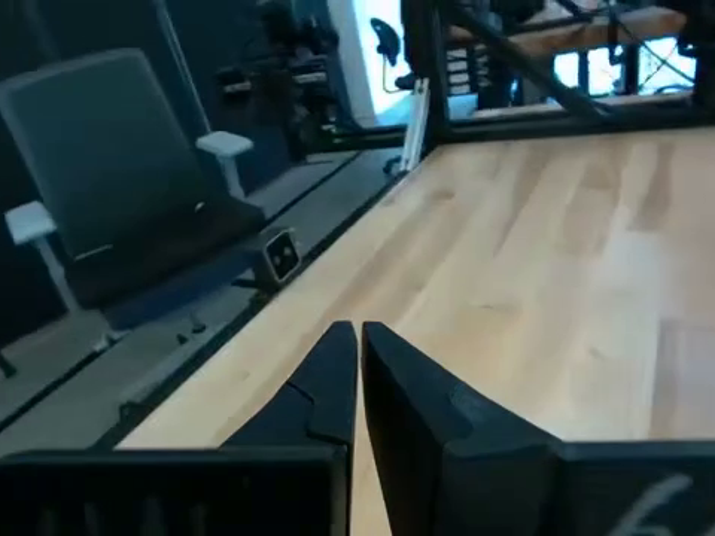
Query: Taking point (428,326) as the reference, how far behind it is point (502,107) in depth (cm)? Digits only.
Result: 39.3
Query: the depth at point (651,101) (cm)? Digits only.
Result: 65.0
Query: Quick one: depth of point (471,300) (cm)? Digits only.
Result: 40.3
